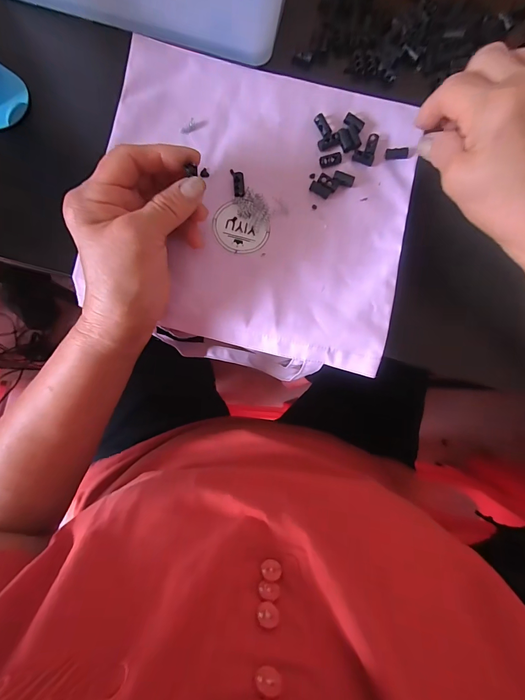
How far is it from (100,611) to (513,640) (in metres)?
0.211

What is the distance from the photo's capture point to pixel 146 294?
0.231m

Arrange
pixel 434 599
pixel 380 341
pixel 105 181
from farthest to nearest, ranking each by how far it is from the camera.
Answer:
pixel 380 341 → pixel 105 181 → pixel 434 599

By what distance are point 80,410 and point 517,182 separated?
322 millimetres

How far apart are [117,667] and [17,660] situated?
0.136 ft

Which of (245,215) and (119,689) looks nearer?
(119,689)

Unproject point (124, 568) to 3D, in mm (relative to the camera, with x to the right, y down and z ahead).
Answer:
(-76, 121, 188)

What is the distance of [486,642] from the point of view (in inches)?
6.90

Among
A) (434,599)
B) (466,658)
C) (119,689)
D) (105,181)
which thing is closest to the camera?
(119,689)

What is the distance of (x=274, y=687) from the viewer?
0.497 feet

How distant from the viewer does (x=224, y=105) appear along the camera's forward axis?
0.299 metres

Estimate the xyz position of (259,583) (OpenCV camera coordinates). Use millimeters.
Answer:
(-2, 133, 194)

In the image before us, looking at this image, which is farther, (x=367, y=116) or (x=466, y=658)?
(x=367, y=116)

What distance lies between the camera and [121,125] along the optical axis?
0.289m

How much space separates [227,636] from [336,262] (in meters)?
0.263

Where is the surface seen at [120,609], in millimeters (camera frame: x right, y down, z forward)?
(-71, 129, 169)

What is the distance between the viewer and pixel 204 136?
11.67 inches

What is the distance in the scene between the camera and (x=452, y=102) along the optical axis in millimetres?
215

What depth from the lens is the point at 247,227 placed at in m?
0.291

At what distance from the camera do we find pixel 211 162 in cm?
29.5

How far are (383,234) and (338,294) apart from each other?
0.065 metres

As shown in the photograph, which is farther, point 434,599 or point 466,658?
point 434,599

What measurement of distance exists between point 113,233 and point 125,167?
0.047 metres
